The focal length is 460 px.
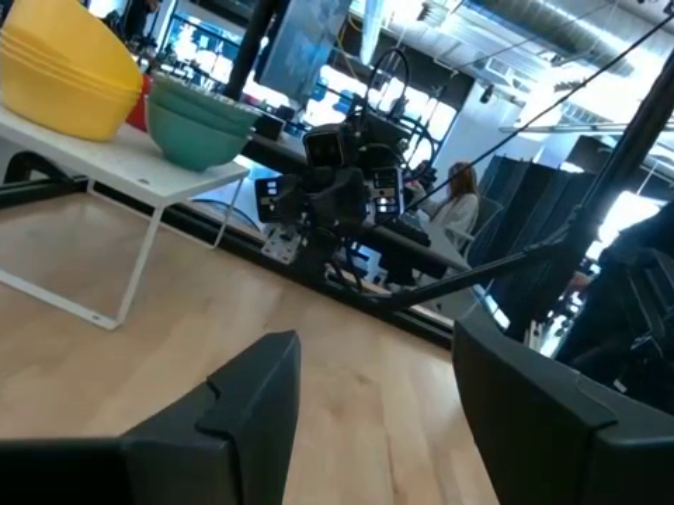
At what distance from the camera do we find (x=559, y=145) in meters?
4.428

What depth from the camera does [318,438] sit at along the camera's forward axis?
395mm

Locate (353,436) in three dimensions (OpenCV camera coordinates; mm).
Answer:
(15, 171, 419)

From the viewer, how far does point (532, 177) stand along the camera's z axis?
404.9 centimetres

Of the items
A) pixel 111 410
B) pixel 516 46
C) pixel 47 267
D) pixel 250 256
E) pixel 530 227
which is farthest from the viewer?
pixel 516 46

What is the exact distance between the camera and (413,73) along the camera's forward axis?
4665 mm

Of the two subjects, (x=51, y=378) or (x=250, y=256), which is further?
(x=250, y=256)

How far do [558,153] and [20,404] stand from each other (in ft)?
16.000

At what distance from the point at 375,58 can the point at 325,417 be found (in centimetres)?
477.8

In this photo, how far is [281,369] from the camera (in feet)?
0.269

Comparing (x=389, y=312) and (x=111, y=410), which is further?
(x=389, y=312)

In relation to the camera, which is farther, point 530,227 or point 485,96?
point 485,96

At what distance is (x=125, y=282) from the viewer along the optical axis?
491 mm

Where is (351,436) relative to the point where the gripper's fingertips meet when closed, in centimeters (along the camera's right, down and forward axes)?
(0.5, 15.0, 30.8)

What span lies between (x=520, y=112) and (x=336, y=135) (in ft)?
14.922

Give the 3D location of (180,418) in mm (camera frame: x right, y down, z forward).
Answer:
(-22, 23, 62)

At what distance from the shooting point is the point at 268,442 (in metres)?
0.074

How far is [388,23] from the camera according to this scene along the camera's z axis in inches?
178.59

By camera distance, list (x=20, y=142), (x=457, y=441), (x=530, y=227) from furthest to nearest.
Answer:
(x=530, y=227)
(x=457, y=441)
(x=20, y=142)

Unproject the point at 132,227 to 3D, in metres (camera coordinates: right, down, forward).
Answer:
(-0.286, -0.034, 0.631)

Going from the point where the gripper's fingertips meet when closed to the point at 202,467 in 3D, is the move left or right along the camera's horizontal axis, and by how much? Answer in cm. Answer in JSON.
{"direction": "left", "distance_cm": 2.3}

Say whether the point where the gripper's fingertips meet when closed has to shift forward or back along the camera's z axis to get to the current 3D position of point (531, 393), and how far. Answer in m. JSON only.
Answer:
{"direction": "back", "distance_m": 0.038}

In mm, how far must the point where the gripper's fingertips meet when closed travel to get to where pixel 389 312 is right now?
648

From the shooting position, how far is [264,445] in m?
0.073

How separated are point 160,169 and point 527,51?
4.833 metres

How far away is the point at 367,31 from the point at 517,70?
5.058 ft

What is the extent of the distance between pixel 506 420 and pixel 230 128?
435 mm
